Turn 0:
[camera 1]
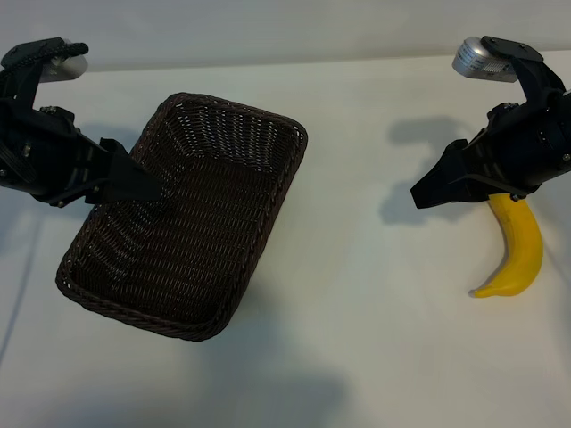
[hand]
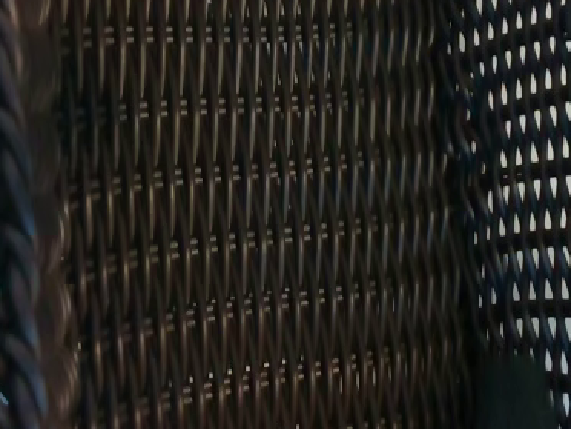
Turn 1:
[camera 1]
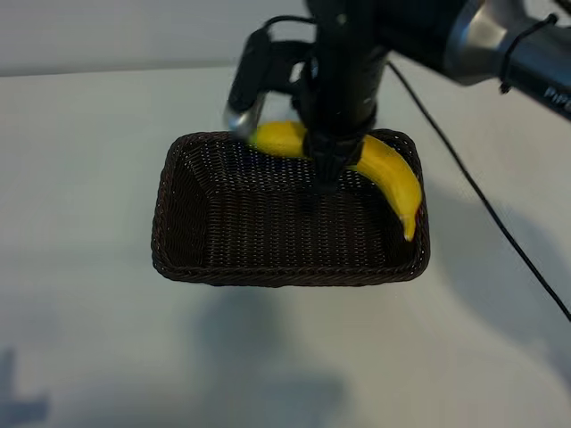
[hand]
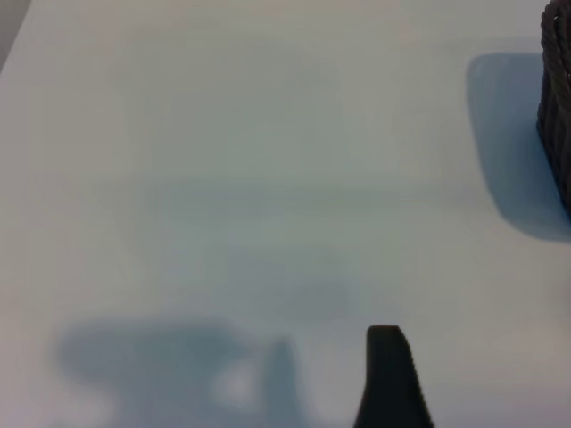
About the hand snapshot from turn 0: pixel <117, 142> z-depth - 225 millimeters
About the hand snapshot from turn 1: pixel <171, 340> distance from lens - 263 millimeters
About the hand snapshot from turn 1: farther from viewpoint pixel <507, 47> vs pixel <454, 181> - pixel <507, 47>
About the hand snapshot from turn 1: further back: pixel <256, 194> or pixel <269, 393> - pixel <256, 194>
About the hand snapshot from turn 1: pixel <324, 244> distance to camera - 297 millimeters
